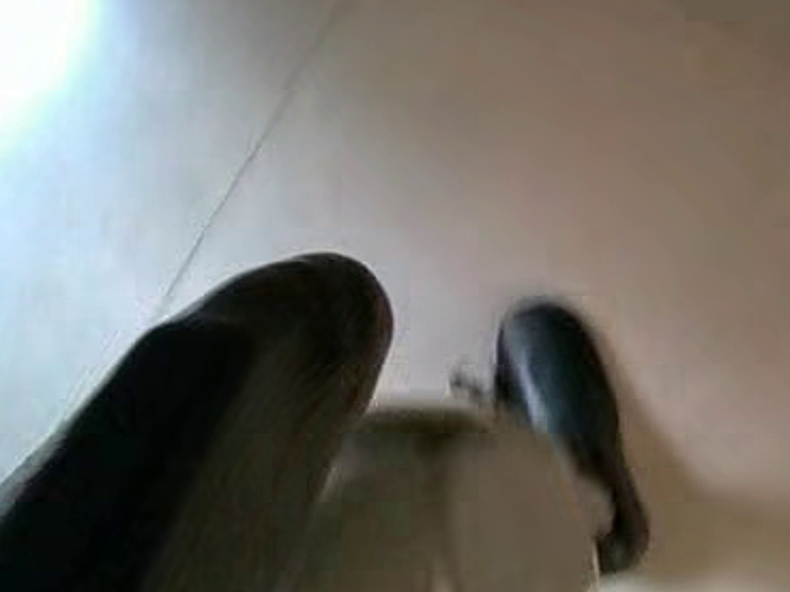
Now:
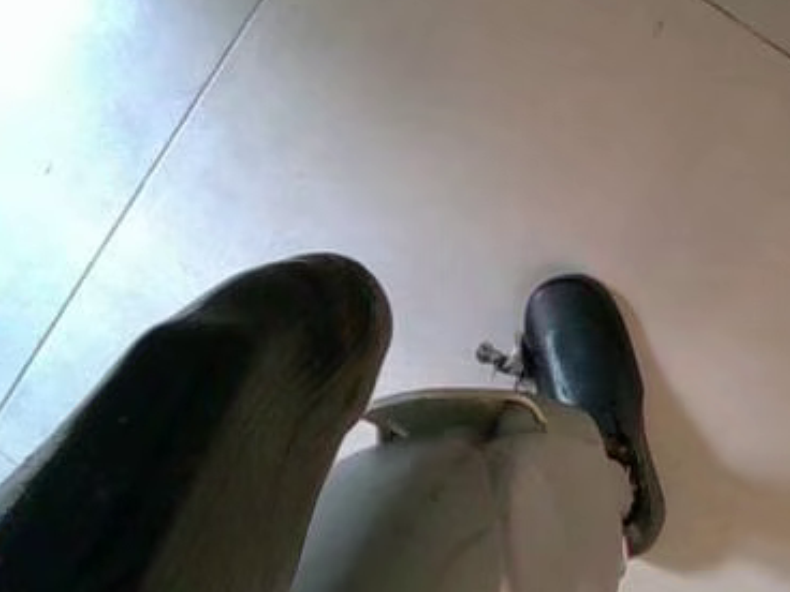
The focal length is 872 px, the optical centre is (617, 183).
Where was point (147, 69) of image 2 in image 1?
[200, 130]
